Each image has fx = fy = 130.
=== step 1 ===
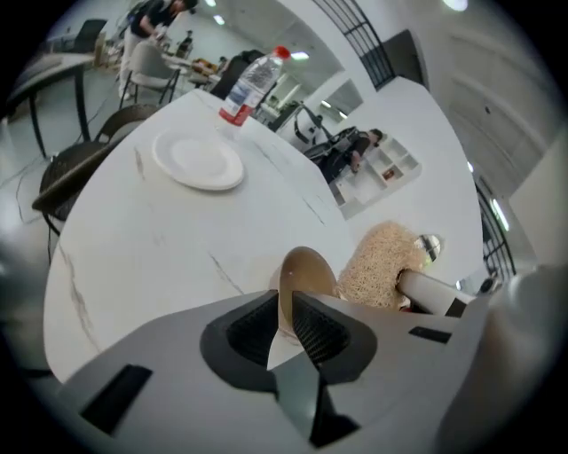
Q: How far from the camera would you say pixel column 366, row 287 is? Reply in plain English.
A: 11.0 cm from the camera.
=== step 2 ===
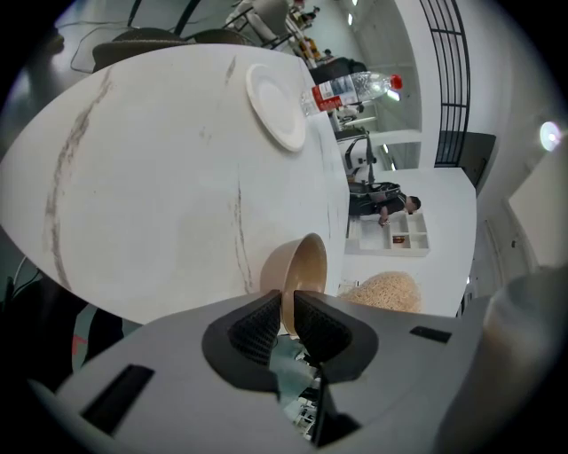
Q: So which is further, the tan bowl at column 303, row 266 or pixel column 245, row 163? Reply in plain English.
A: The tan bowl at column 303, row 266 is further.
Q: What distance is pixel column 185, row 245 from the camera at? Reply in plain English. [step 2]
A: I'd say 8.3 cm.
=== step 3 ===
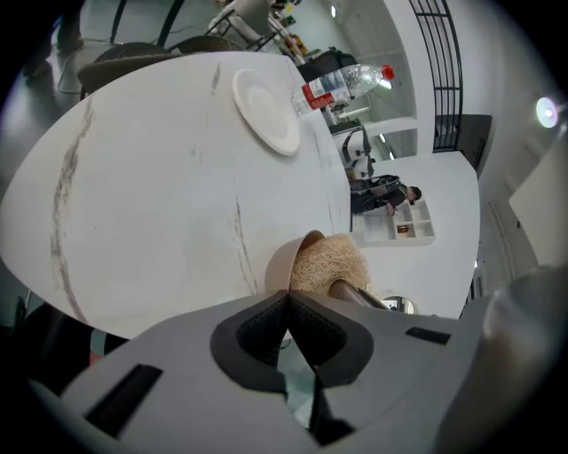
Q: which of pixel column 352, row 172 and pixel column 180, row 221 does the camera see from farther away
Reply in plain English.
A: Pixel column 352, row 172 is more distant.
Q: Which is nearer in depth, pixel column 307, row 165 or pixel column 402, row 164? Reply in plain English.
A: It's pixel column 307, row 165.
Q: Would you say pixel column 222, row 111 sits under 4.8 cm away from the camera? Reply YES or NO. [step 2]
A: NO
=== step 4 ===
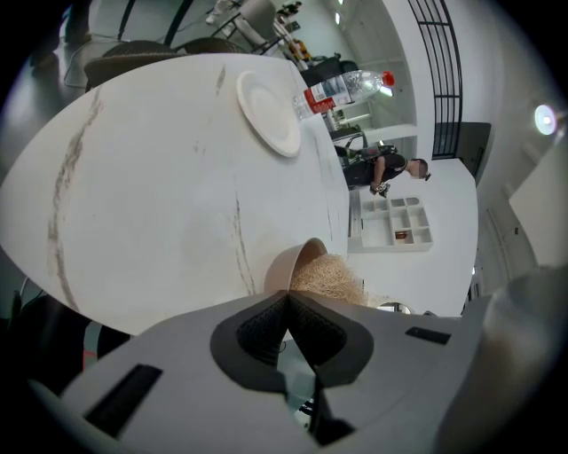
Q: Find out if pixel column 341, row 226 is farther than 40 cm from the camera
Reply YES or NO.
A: YES
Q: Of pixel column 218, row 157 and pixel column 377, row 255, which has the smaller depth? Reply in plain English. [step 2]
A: pixel column 218, row 157
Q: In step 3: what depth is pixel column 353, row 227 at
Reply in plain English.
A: 189.7 cm or so.
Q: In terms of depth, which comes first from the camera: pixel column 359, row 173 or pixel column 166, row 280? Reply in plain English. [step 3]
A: Pretty sure it's pixel column 166, row 280.
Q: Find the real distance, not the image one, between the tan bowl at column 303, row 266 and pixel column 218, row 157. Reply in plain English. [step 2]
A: Estimated: 16.1 cm.
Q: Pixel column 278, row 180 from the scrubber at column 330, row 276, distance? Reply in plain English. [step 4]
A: Roughly 14.1 cm in a straight line.
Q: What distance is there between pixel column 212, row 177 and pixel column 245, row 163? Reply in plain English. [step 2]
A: I'd say 4.3 cm.
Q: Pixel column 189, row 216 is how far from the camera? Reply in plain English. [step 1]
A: Depth: 13.6 cm.
